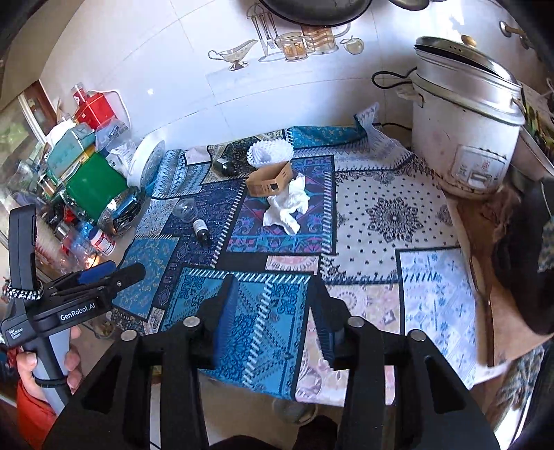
> What depth would a depth sensor at the camera report for point (118, 285)?
A) 30cm
B) 15cm
B)
> Quick one: depth of point (107, 158)?
A) 25cm
B) 49cm
C) 7cm
D) 13cm
B)
> How much distance separates the camera from point (264, 282)?
A) 32cm
B) 70cm
A)
> Now find how far point (109, 150) is from point (311, 173).
A) 85cm
B) 58cm
B)
> What distance separates point (329, 165) from the camera?
A) 45cm
B) 85cm
A)
> Find the distance between point (311, 173) and the camera.
A) 20cm
B) 30cm
C) 45cm
C)
> In three-dimensional space, how far apart are point (264, 282) and point (329, 165)?
A) 29cm
B) 47cm
A)
